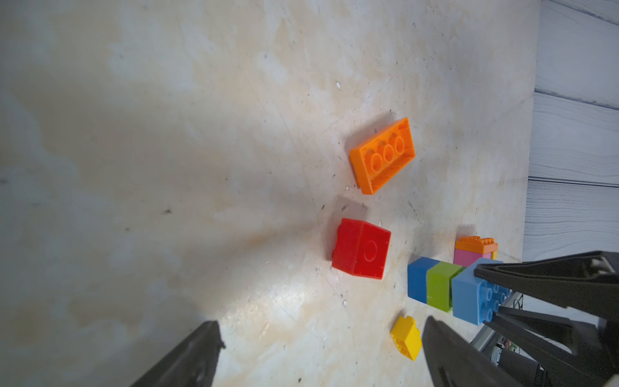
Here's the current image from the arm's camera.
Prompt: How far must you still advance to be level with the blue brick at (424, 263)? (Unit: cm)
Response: 9.9 cm

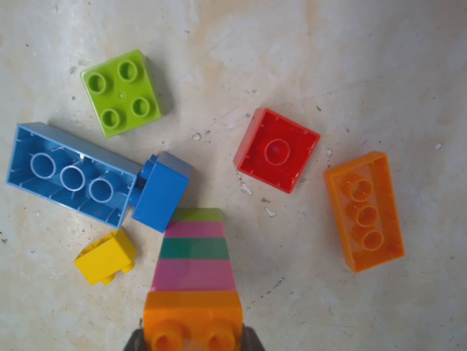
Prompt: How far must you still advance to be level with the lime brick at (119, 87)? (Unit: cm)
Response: 7.4 cm

